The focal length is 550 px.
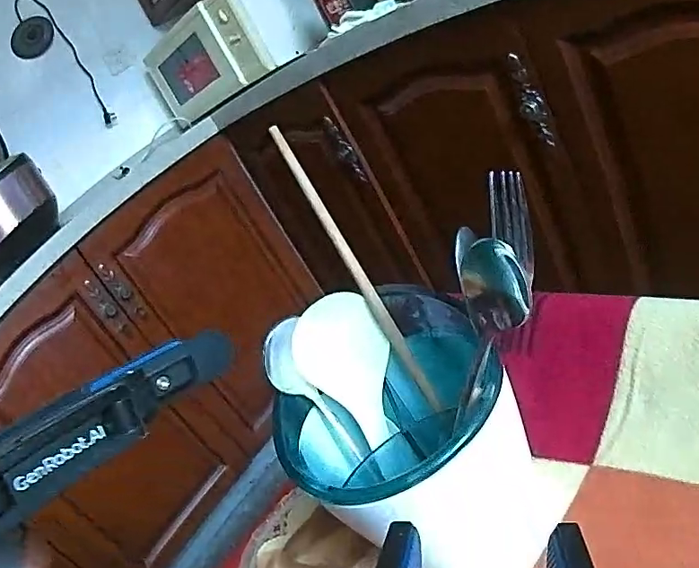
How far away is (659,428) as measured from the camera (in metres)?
0.277

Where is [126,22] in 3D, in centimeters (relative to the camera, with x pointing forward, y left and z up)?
(161.2, 78.2, 89.6)

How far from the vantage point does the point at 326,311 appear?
0.298 meters

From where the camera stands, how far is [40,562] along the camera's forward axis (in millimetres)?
163

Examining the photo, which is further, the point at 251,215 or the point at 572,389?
the point at 251,215

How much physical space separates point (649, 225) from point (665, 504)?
561 millimetres

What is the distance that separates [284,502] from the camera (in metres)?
0.439

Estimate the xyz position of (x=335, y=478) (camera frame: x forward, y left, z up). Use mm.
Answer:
(280, 10, -101)

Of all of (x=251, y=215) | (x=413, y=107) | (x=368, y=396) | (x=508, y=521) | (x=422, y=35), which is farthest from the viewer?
(x=251, y=215)

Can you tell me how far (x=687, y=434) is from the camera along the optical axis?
0.262 meters

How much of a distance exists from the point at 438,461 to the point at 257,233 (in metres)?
1.162

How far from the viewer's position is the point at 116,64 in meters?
1.607

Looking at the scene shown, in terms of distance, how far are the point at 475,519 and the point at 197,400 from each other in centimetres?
110.0

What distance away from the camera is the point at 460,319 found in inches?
10.90

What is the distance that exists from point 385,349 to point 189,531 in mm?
1134

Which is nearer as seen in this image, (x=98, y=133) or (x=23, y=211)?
(x=23, y=211)

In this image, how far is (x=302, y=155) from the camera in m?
1.136

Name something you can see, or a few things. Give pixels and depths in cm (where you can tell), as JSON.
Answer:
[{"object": "metal spoon", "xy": [289, 360], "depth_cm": 29.4}, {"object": "fork", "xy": [508, 205], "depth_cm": 20.4}, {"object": "white ladle", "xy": [340, 338], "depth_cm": 30.0}, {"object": "wooden chopstick", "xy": [353, 266]}]
